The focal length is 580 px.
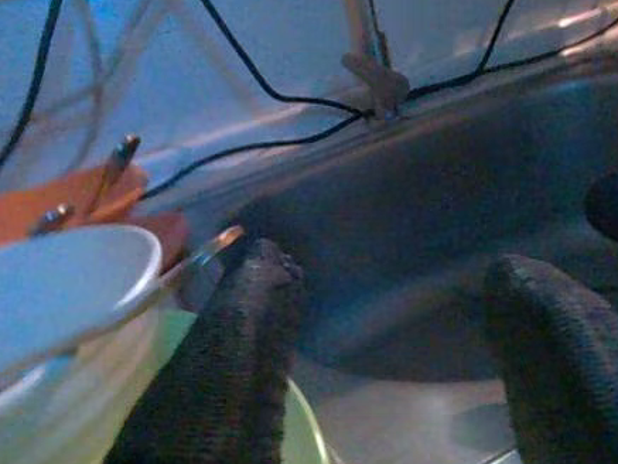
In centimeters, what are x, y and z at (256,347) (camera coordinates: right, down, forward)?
(-0.7, 1.5, 7.3)

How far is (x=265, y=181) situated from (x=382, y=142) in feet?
0.388

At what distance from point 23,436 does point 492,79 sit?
24.07 inches

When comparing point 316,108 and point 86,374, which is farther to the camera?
point 316,108

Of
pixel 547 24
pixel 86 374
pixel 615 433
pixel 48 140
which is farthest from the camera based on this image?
pixel 547 24

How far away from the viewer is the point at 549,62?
0.638 meters

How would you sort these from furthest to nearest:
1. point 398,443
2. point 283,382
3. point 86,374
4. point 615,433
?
point 398,443
point 86,374
point 283,382
point 615,433

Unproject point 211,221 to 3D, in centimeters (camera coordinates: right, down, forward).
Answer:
(-7.7, -0.8, 45.8)

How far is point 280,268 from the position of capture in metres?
0.093

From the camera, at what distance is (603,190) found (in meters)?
0.139

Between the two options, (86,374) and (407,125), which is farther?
(407,125)

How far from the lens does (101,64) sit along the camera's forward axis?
488 mm

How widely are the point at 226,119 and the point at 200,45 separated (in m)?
0.070

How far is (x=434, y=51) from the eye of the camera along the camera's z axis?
629 mm

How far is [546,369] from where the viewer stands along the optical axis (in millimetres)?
71

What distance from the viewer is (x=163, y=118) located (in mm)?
522

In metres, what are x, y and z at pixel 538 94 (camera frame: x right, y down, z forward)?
(0.232, -0.139, 0.564)

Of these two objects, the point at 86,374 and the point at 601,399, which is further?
the point at 86,374

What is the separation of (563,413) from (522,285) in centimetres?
2.2

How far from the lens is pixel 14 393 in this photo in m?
0.114

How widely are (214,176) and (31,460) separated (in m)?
0.431

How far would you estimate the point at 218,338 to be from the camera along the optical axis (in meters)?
0.073

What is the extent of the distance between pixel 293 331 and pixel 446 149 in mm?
487
